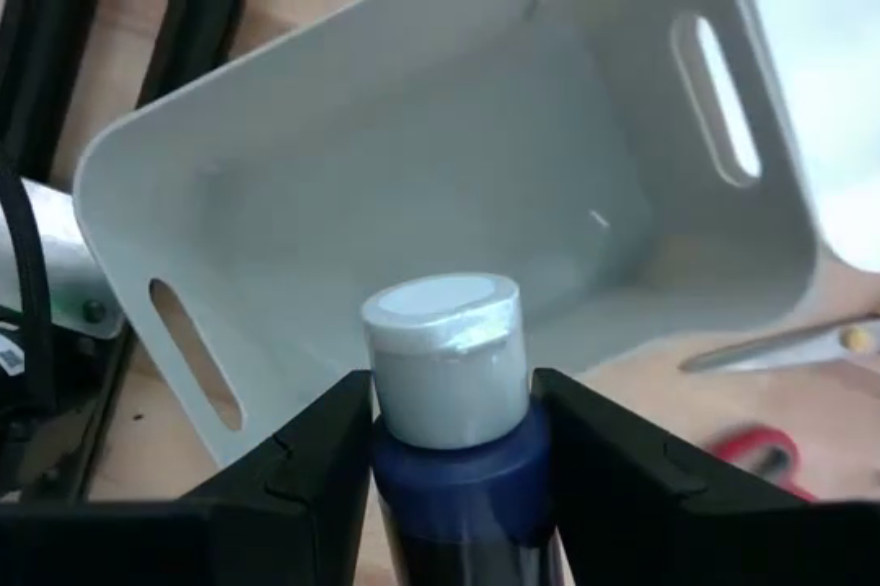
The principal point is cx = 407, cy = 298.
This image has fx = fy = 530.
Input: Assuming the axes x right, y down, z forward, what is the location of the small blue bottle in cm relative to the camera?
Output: (0.8, 2.6, 7.8)
